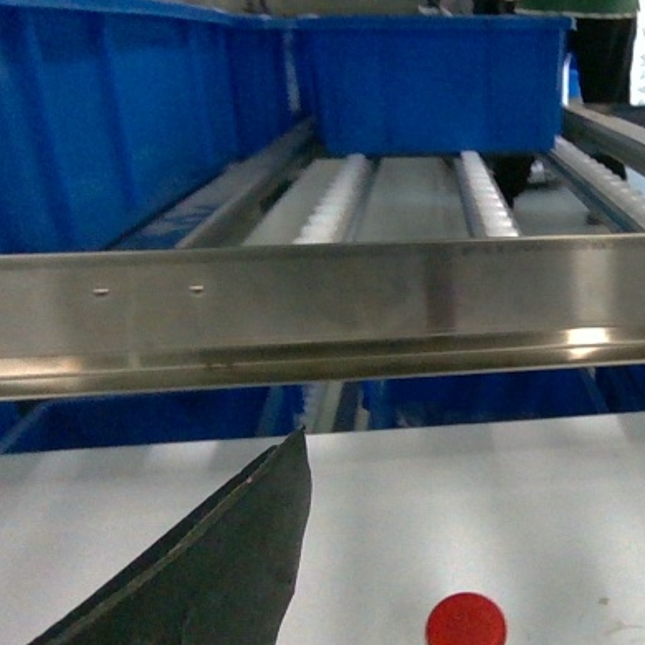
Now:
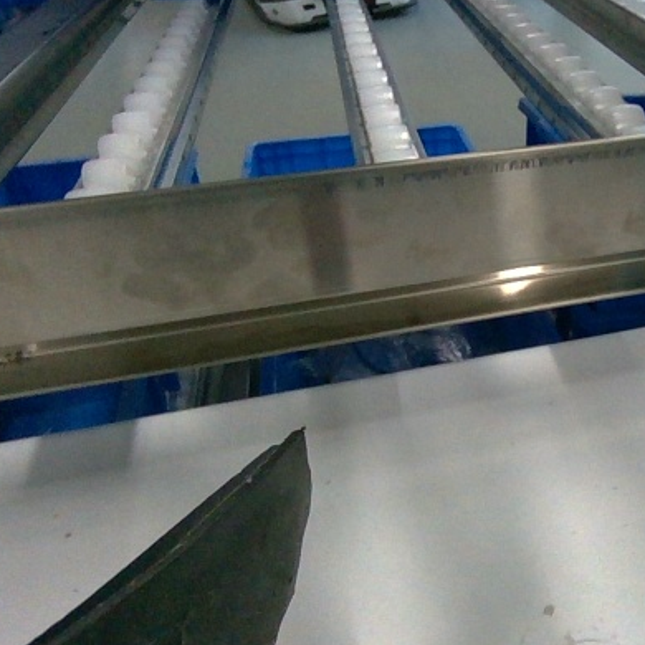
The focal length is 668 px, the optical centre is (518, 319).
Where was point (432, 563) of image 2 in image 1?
[510, 557]
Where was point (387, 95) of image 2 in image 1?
[502, 213]
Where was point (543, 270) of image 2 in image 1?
[612, 332]
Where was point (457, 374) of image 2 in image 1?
[538, 427]
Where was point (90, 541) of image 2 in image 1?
hidden
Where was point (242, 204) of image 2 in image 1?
[406, 257]
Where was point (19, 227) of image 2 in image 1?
[267, 260]
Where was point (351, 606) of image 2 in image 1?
[443, 579]
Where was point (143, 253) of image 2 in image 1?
[336, 287]
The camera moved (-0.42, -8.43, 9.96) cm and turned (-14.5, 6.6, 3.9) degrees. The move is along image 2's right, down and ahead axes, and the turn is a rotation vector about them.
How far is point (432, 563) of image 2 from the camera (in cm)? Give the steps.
Same point in image 1: (510, 557)
Lens distortion: small
Without the rotation = (510, 557) rotated by (14.5, -6.6, -3.9) degrees = (445, 382)
Shift in y = 382 - 563 = -181 px
Pixels from centre = 382 - 319 = 63 px
Depth = (focal length * move down - pixels from centre * move ahead) / shift = (668 * (-8.43) - 63 * 9.96) / (-181) = (-5631.24 - 627.48) / (-181) = -6258.72 / (-181) = 34.6 cm
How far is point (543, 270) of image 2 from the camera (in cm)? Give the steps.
Same point in image 1: (612, 332)
Lens distortion: small
Without the rotation = (612, 332) rotated by (14.5, -6.6, -3.9) degrees = (530, 157)
Shift in y = 157 - 270 = -113 px
Pixels from centre = 157 - 319 = -162 px
Depth = (focal length * move down - pixels from centre * move ahead) / shift = (668 * (-8.43) - (-162) * 9.96) / (-113) = (-5631.24 - (-1613.52)) / (-113) = -4017.72 / (-113) = 35.6 cm
